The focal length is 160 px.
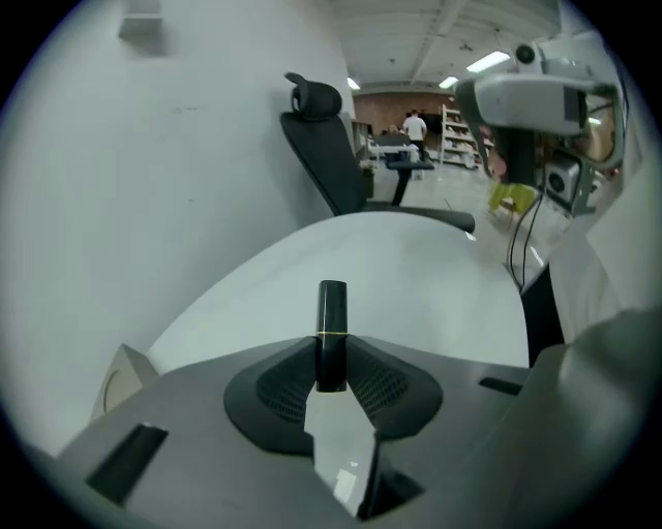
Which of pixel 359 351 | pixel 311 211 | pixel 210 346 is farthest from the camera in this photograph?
pixel 311 211

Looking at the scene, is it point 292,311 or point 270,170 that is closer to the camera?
point 292,311

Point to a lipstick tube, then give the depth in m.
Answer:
(332,320), 0.106 m

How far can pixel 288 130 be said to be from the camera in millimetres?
341

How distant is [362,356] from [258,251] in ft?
1.44

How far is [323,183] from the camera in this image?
0.46m

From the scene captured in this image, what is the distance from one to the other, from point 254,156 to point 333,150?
29.8cm

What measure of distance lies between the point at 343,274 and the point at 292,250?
10.6cm

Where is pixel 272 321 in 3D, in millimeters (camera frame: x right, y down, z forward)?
(-71, 71, 175)

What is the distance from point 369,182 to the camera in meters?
1.04

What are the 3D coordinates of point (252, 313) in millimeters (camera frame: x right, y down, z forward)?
(-102, 66, 184)

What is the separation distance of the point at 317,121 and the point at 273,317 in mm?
650

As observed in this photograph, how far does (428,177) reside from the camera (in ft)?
7.94

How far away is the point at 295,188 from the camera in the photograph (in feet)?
1.90

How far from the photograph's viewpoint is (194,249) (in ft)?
0.86

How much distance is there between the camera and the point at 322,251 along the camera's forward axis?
0.25 m

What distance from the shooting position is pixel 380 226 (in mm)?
281

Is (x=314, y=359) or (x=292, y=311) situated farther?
(x=292, y=311)
